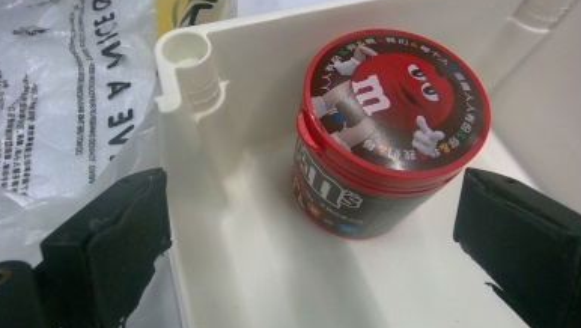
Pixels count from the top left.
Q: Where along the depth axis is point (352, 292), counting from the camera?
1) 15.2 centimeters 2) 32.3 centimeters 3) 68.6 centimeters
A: 1
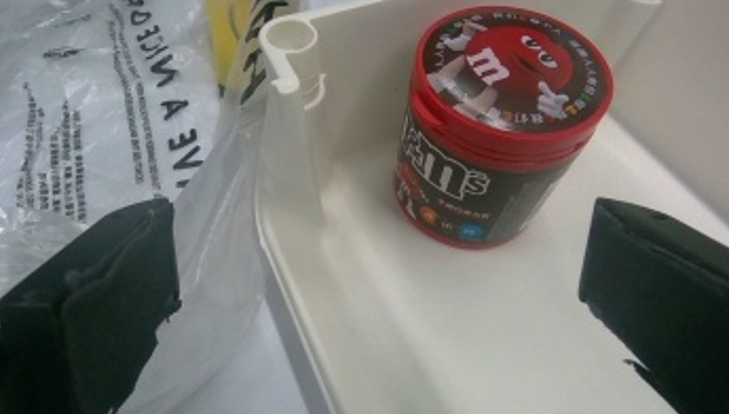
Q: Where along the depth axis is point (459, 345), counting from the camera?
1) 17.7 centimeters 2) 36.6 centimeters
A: 1
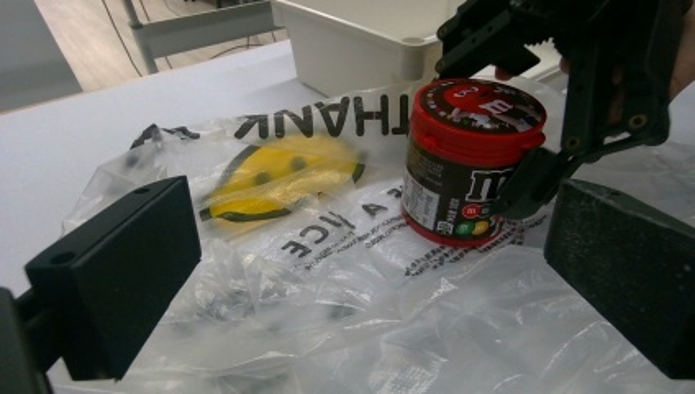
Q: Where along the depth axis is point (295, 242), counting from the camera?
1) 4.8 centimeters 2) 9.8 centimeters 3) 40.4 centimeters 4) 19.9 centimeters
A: 4
